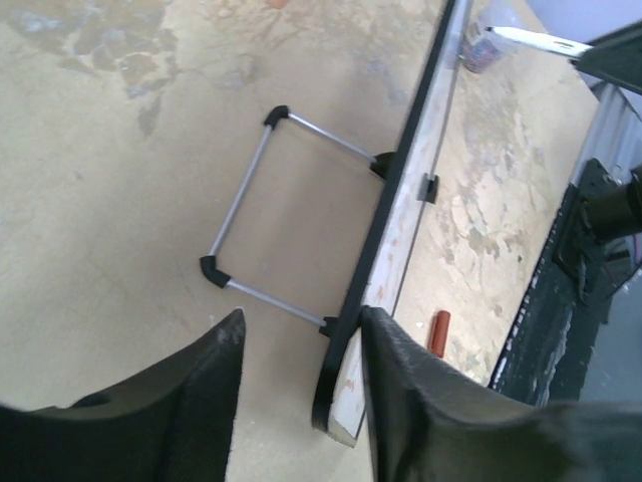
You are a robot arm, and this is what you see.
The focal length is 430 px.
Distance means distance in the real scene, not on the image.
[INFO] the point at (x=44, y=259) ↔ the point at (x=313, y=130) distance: 226 millimetres
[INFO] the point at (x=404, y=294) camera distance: 382 millimetres
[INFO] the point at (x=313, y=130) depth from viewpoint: 379 millimetres
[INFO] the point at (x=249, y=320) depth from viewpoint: 309 millimetres
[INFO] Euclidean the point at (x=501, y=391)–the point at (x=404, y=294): 140 millimetres
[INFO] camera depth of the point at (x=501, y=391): 406 millimetres
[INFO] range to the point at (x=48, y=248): 262 millimetres
